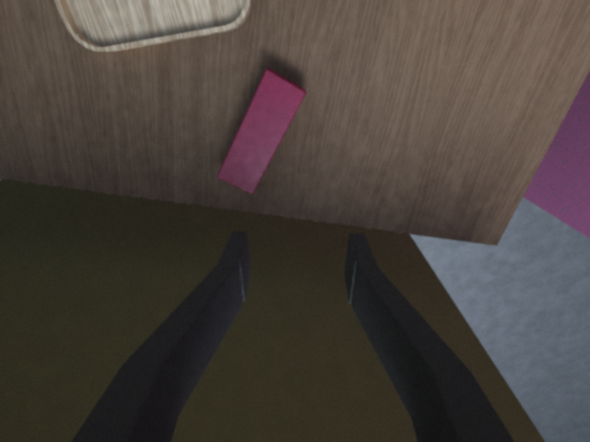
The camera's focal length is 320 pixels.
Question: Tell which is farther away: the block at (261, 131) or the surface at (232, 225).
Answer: The surface at (232, 225)

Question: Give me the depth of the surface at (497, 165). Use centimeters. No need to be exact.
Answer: 41 cm

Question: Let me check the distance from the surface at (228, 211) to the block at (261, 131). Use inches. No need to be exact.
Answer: 16 in

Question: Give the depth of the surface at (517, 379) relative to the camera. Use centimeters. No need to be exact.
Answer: 184 cm

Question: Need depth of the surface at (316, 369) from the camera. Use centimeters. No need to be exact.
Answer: 40 cm

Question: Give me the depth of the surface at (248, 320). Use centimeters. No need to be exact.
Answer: 46 cm

